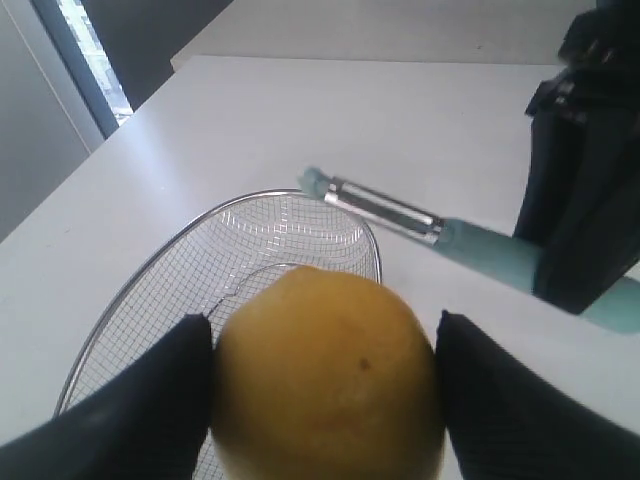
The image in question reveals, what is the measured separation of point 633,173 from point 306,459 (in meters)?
0.129

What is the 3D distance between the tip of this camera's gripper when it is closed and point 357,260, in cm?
28.6

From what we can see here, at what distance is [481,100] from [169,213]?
41.2 centimetres

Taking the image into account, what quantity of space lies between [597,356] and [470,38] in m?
0.530

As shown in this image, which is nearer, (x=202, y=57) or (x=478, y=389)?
(x=478, y=389)

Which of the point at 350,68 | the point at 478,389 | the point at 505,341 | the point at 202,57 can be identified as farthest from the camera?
the point at 202,57

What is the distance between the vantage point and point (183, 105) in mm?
736

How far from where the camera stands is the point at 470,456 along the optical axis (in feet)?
0.319

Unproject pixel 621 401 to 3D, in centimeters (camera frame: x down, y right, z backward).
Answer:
(12.7, 20.9, -34.2)

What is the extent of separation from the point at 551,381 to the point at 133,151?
1.808 feet

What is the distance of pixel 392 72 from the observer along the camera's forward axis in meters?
0.730

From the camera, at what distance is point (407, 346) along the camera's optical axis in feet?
0.341

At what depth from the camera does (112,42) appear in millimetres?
1024

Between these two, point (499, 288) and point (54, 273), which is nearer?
point (499, 288)

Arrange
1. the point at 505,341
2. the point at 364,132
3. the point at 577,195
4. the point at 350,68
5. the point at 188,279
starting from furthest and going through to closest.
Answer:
the point at 350,68
the point at 364,132
the point at 188,279
the point at 505,341
the point at 577,195

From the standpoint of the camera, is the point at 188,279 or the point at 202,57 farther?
the point at 202,57

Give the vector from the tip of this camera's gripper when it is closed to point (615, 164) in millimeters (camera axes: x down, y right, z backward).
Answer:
(-48, 90, -34)

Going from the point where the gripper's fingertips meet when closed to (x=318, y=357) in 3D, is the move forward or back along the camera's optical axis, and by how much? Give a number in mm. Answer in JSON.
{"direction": "back", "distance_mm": 22}

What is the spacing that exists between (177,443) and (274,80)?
71.2cm

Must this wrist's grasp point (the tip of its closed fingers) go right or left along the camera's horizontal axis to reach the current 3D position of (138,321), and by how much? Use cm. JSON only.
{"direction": "left", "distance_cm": 14.7}

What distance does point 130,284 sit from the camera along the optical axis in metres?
0.402

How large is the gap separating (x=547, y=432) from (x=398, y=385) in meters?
0.033

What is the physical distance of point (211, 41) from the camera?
0.888 meters

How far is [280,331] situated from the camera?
102mm

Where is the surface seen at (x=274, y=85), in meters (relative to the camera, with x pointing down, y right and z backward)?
(-0.200, -0.067, -0.747)

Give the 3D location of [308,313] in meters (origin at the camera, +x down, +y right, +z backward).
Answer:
(0.020, -0.002, -0.104)

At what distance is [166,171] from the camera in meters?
0.610
